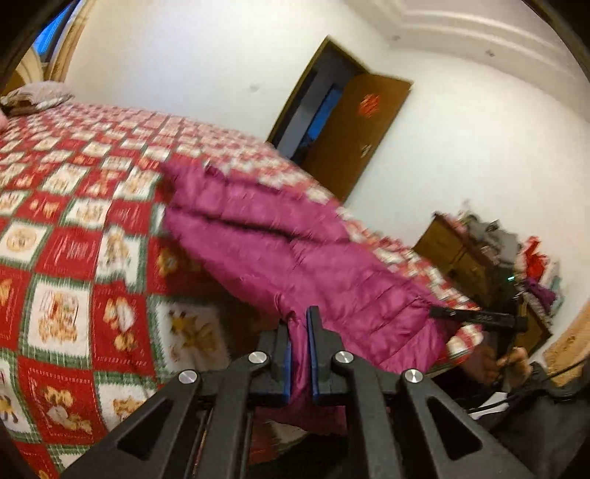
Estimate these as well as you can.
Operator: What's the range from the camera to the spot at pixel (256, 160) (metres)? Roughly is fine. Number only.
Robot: 0.87
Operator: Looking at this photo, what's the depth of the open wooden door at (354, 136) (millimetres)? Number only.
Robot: 2359
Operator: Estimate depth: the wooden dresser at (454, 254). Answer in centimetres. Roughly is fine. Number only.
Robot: 117
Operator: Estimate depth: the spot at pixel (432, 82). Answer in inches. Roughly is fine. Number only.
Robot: 63
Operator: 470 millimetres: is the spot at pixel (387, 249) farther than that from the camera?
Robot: Yes.
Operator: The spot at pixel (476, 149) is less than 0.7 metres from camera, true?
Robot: No.
